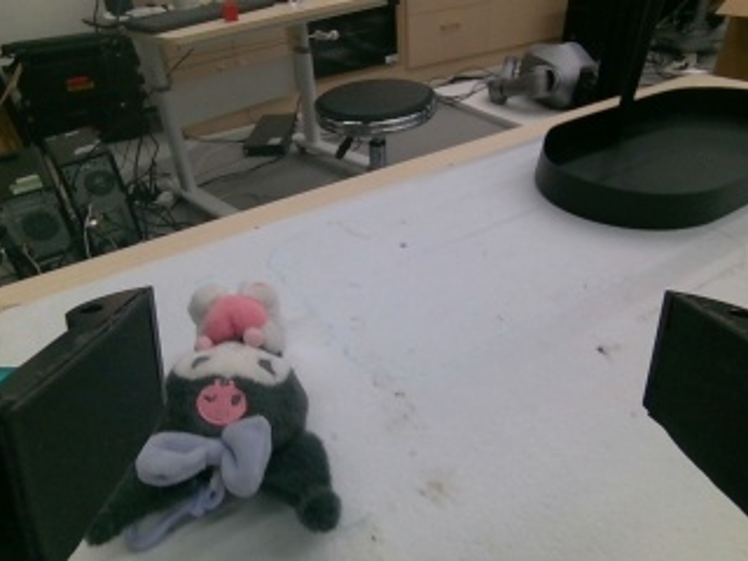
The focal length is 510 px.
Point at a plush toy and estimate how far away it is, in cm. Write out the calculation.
Position in the image: (230, 449)
Edge pixels: (195, 353), (212, 508)
Size in pixels = √((212 - 195)² + (508 - 353)²) = 156 px
True size ≈ 6.3 cm
Depth = focal length × true size / size in pixels = 510 × 6.3 / 156 = 20.6 cm
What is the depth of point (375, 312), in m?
0.320
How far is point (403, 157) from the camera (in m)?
2.115
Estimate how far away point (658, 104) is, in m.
0.522
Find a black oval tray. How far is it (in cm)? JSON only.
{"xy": [672, 157], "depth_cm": 46.5}
